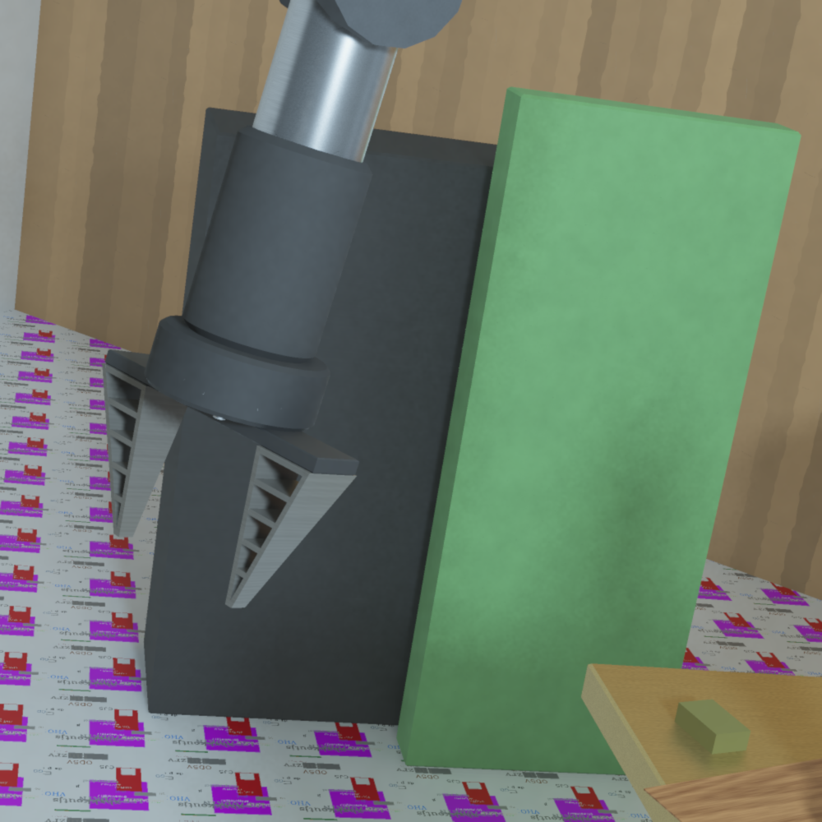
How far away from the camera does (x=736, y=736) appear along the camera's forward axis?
3.404 feet

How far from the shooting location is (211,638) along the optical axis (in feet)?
8.420

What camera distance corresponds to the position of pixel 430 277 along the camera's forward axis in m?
2.442

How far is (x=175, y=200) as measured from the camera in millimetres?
4275

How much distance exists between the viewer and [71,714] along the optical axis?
2551 mm

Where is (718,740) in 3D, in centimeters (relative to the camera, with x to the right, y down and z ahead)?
(19.3, 20.6, 103.2)

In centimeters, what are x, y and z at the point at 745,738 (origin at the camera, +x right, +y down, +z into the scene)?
(21.1, 20.7, 104.2)

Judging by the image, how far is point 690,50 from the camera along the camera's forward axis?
11.305 feet

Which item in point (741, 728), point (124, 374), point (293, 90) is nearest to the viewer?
point (293, 90)

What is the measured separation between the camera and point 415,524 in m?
2.567

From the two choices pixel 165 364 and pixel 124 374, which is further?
pixel 124 374

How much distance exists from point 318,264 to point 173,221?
12.346ft

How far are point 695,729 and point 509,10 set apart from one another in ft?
9.284

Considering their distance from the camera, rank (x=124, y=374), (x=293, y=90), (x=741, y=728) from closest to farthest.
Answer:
1. (x=293, y=90)
2. (x=124, y=374)
3. (x=741, y=728)

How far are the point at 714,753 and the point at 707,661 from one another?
2.122 metres

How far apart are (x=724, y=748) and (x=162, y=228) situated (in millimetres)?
3456

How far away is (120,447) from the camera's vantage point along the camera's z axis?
66.0cm

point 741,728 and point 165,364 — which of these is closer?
point 165,364

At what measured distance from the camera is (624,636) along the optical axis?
8.374 ft

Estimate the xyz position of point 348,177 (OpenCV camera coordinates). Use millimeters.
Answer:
(-22, -84, 596)

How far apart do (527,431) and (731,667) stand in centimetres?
92.7

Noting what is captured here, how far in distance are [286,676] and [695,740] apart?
162.2 cm
